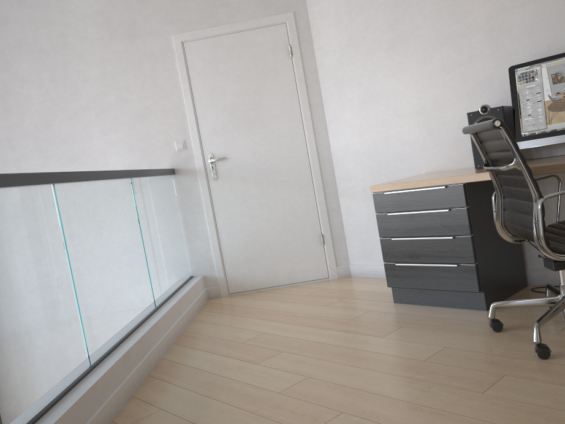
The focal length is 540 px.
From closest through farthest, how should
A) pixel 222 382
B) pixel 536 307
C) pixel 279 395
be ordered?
pixel 279 395 < pixel 222 382 < pixel 536 307

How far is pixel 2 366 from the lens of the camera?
6.03 feet

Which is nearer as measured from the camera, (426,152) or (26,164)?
(426,152)

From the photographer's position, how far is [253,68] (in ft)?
14.1

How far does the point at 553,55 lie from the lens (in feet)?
9.30

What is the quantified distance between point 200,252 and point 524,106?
2.65m

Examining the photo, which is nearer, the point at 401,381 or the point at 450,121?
the point at 401,381

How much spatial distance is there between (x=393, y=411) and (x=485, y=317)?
108 centimetres

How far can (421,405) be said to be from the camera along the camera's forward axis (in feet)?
6.54

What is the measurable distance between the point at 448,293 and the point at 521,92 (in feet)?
3.87

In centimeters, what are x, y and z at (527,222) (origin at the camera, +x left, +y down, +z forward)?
(-105, 4, 231)

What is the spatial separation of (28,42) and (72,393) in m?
3.25

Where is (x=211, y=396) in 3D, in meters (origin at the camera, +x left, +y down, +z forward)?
(0.32, 0.82, 2.44)

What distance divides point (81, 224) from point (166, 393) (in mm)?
893

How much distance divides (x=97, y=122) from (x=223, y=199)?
1.20 metres

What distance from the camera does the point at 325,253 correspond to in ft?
14.5

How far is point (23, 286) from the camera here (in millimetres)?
2042

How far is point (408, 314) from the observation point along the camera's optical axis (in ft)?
10.2

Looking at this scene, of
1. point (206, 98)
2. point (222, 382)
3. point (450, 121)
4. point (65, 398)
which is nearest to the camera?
point (65, 398)

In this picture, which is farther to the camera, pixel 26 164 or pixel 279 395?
pixel 26 164

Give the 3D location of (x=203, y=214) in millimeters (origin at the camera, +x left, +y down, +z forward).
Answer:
(644, 20, 4418)

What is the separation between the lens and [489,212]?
300 cm

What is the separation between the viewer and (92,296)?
2.60m
